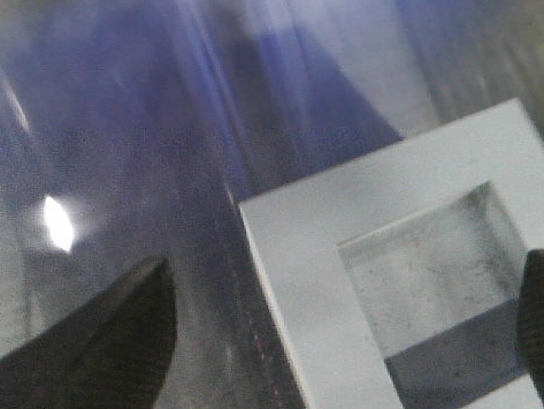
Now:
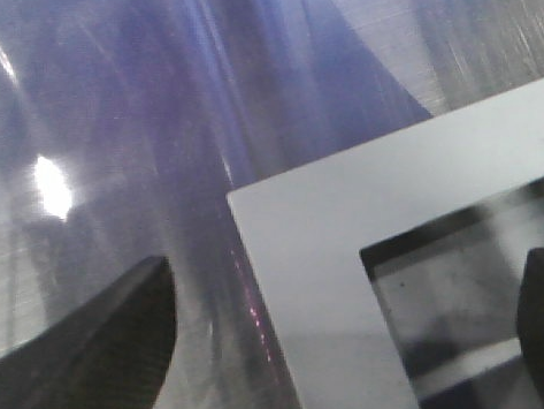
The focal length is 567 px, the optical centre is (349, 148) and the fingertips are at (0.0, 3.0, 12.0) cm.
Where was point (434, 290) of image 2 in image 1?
[395, 276]
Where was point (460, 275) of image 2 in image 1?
[415, 264]
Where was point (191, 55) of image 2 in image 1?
[203, 99]
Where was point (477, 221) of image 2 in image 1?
[429, 223]
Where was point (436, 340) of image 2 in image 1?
[397, 313]
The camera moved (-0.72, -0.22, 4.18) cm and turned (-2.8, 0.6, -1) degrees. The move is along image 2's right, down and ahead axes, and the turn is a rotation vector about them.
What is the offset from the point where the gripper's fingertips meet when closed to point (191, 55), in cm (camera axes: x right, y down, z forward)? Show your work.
Same point in image 1: (203, 99)
Lens distortion: small, but the point shifts too little to triangulate reliably
Depth ~ 19.7 cm
Right of the camera = (x - centre x) * depth / focal length = (191 - 349) * 19.7 / 567 = -5.5 cm
Down from the camera = (y - centre y) * depth / focal length = (55 - 148) * 19.7 / 567 = -3.2 cm
From the fingertips = (right, down, depth) - fingertips = (-5.5, -3.2, 19.7) - (0.0, 3.0, 12.0) = (-5.5, -6.2, 7.7) cm
Would closing now pinch that exact spot? no
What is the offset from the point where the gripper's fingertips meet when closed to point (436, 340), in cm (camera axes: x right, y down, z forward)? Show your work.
Same point in image 1: (397, 313)
Lens distortion: small
With the camera's turn undone = (397, 313) rotated by (2.8, -0.6, 1) degrees = (388, 284)
Disparity in y = 284 - 340 = -56 px
Pixels from centre = 284 - 148 = 136 px
Depth = (focal length * move down - pixels from centre * move ahead) / disparity = (567 * (-0.22) - 136 * 4.18) / (-56) = (-124.74 - 568.48) / (-56) = -693.22 / (-56) = 12.4 cm
Right of the camera = (x - centre x) * depth / focal length = (436 - 349) * 12.4 / 567 = 1.9 cm
Down from the camera = (y - centre y) * depth / focal length = (340 - 148) * 12.4 / 567 = 4.2 cm
From the fingertips = (right, down, depth) - fingertips = (1.9, 4.2, 12.4) - (0.0, 3.0, 12.0) = (1.9, 1.2, 0.4) cm
Would closing now pinch that exact spot? maybe
